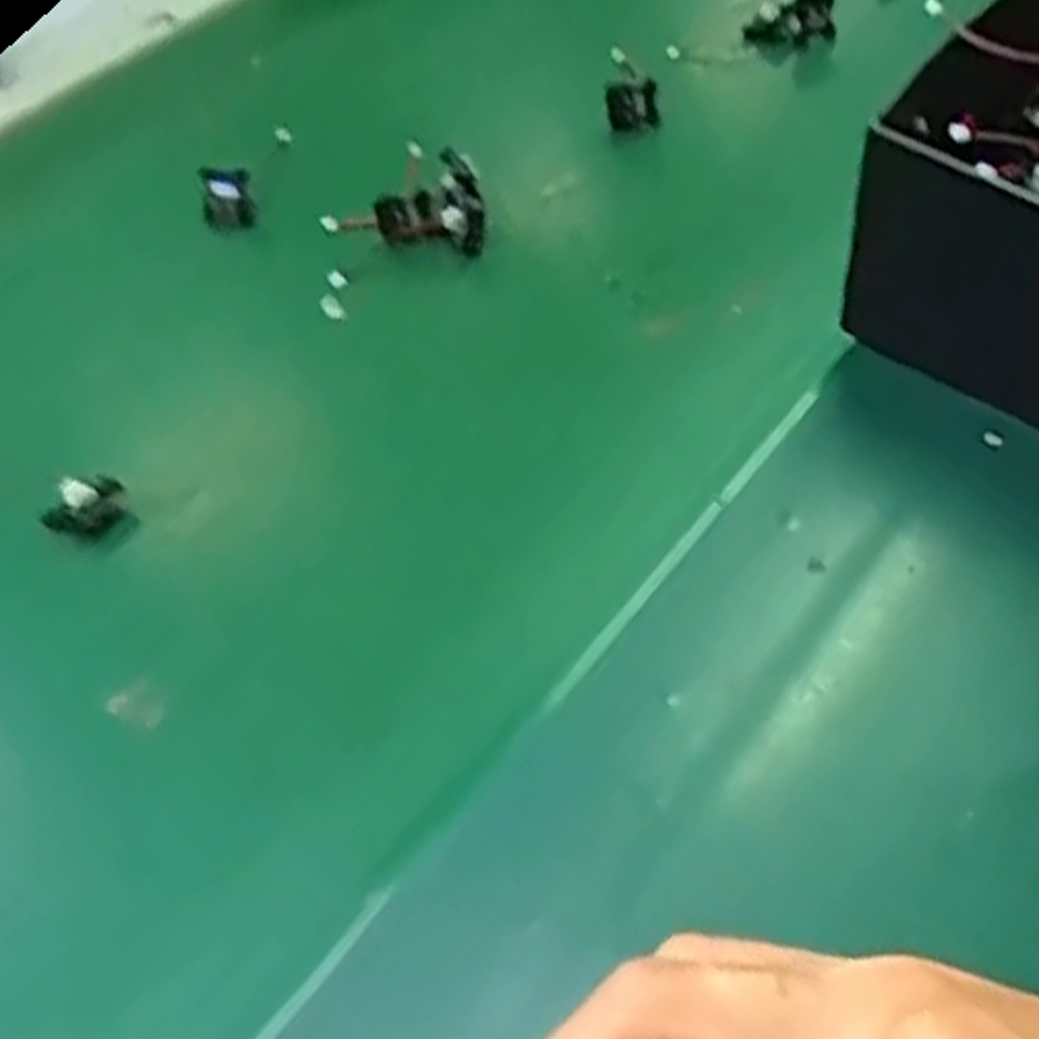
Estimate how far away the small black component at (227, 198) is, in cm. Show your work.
Opposite edges: (226, 168), (226, 230)
True span ≈ 2.6 cm
Apparent span = 230 - 168 = 62 px
Focal length ≈ 1330 px
Depth = focal length · true span / apparent span = 1330 · 2.6 / 62 = 55.8 cm
